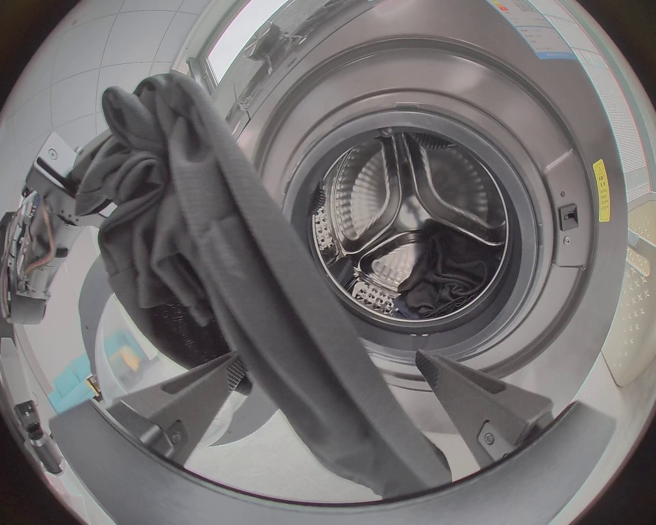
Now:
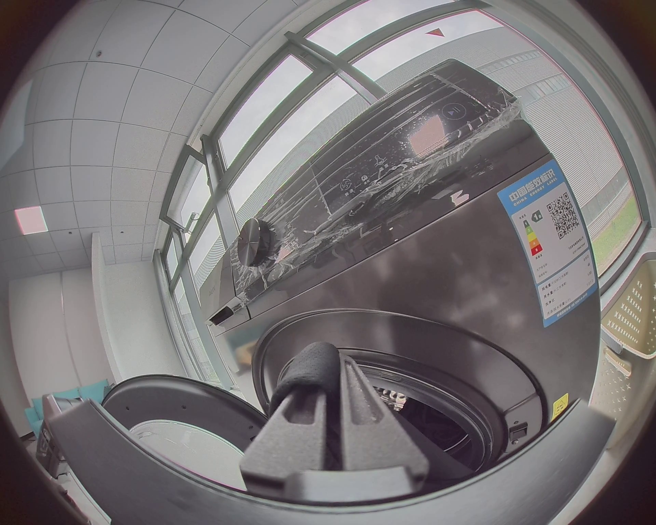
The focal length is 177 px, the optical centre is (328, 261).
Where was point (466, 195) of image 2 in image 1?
out of view
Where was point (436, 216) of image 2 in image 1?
out of view
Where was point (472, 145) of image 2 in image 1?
out of view
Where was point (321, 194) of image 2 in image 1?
out of view
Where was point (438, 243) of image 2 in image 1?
out of view
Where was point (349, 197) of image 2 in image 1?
out of view
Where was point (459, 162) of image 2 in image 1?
out of view
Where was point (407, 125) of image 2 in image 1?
out of view
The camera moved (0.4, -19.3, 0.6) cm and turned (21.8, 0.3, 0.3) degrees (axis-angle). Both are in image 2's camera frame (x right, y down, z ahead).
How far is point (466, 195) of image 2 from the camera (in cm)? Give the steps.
Same point in image 1: out of view, so can't triangulate
Depth ~ 10.0 cm
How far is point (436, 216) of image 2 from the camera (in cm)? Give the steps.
Same point in image 1: out of view, so can't triangulate
Depth ~ 11.3 cm
